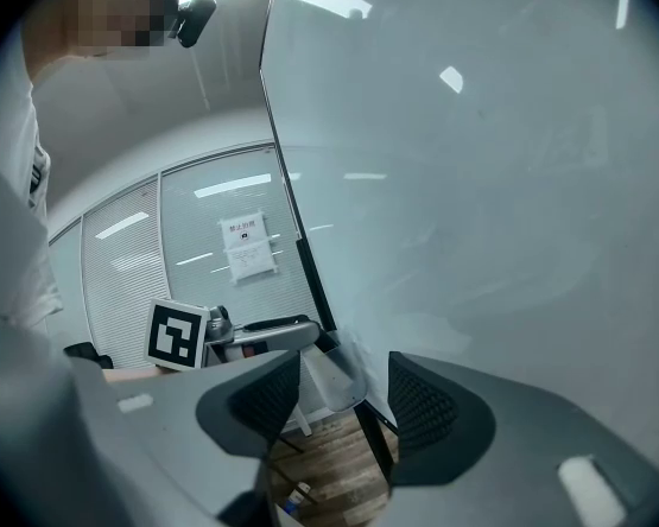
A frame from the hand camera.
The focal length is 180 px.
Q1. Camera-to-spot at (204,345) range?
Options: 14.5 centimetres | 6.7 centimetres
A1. 14.5 centimetres

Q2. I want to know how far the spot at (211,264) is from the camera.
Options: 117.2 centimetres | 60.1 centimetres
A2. 117.2 centimetres

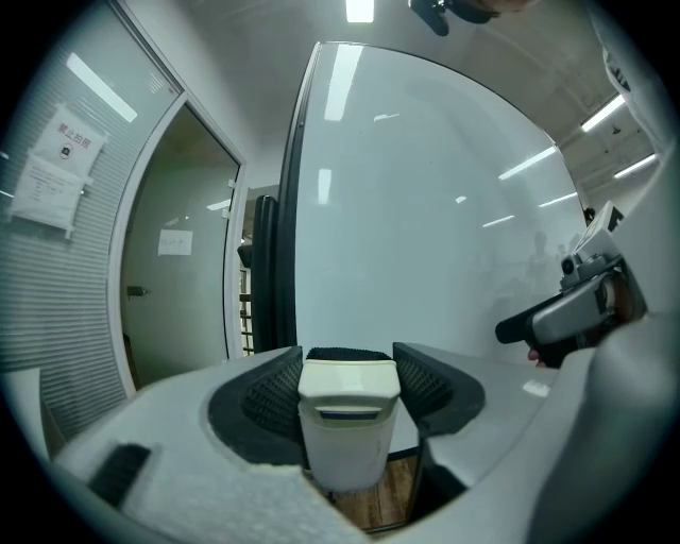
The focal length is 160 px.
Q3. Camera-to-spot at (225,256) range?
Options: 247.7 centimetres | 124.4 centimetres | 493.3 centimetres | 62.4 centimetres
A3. 124.4 centimetres

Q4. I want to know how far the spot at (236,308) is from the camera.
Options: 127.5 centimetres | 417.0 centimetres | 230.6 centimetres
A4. 127.5 centimetres

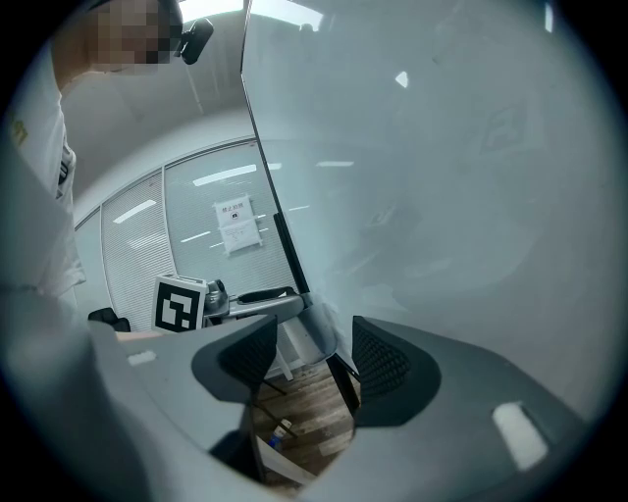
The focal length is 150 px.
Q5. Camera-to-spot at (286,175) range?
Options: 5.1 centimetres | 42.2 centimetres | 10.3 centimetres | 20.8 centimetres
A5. 20.8 centimetres

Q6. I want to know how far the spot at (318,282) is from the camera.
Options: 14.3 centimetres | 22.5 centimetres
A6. 22.5 centimetres

